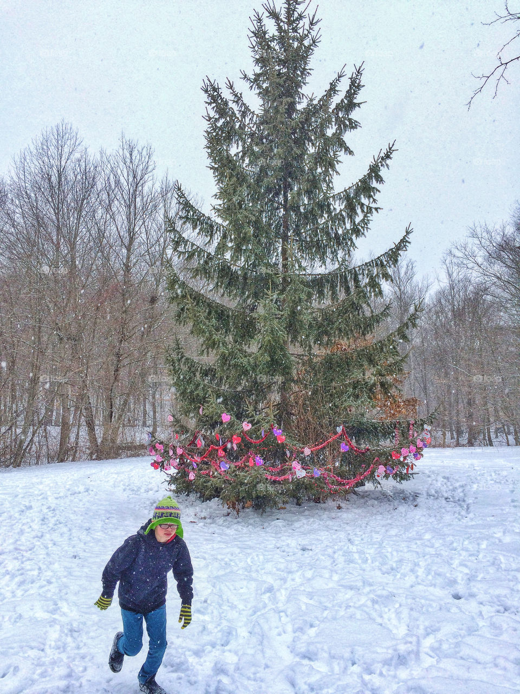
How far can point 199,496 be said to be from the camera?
8266 millimetres

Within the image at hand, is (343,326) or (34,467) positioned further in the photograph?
(34,467)

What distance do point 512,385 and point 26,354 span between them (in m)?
20.8

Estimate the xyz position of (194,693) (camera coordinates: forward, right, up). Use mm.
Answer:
(2881, -477, -2506)

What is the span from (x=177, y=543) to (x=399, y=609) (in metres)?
2.37

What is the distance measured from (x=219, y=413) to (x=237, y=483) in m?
1.21

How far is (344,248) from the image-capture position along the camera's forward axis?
8.29m

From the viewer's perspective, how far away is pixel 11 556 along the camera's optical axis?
17.2ft

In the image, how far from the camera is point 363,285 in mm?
7523

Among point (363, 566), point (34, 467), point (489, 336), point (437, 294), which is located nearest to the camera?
point (363, 566)

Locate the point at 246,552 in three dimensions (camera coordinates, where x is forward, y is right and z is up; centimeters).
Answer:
(574, -20, -297)

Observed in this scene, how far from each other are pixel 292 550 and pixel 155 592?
3368 millimetres

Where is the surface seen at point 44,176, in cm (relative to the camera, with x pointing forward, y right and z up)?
(1672, -907, 716)

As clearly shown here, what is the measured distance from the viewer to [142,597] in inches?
111

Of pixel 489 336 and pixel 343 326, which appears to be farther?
pixel 489 336

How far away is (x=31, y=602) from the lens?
161 inches

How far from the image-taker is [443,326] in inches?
1077

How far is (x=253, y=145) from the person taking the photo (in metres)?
8.48

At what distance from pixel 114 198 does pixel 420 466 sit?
17.3 m

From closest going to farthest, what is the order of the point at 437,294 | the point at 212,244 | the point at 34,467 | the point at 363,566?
1. the point at 363,566
2. the point at 212,244
3. the point at 34,467
4. the point at 437,294

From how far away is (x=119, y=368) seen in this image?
1736 cm

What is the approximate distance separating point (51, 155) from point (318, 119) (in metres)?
13.7
